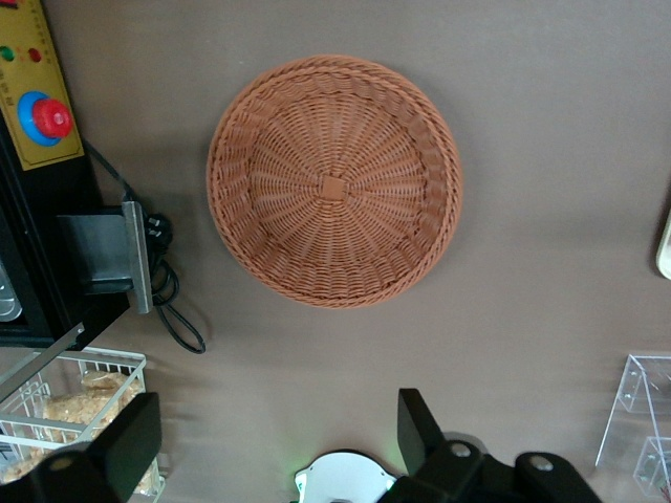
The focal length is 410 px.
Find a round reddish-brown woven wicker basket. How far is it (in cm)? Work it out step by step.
Pixel: (333, 170)
Edge pixels: (208, 181), (460, 181)
Apparent size = 460 − 208 = 252 px
Real size ≈ 28.5 cm
Depth = focal length × real size ÷ apparent size = 410 × 28.5 ÷ 252 = 46.4 cm
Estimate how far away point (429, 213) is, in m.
0.486
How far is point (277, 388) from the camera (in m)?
0.661
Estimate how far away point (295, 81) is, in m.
0.427
